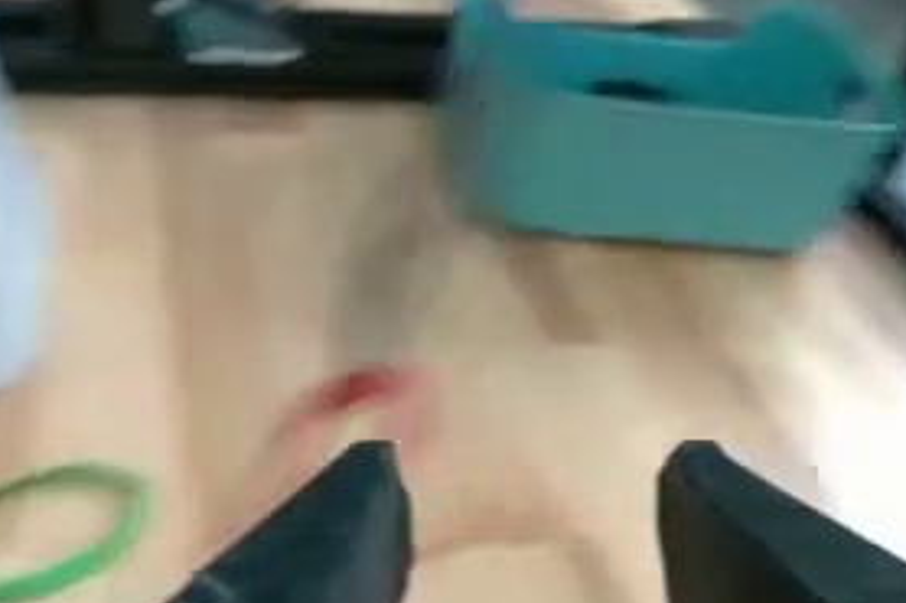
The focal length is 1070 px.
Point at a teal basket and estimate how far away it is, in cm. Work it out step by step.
Location: (630, 138)
Opposite edges: (445, 92), (888, 144)
Size in pixels = √((888 − 445)² + (144 − 92)²) = 446 px
True size ≈ 19.9 cm
Depth = focal length × true size ÷ size in pixels = 1070 × 19.9 ÷ 446 = 47.7 cm
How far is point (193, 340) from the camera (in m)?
0.394
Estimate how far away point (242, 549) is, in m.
0.079
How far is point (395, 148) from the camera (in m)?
0.535
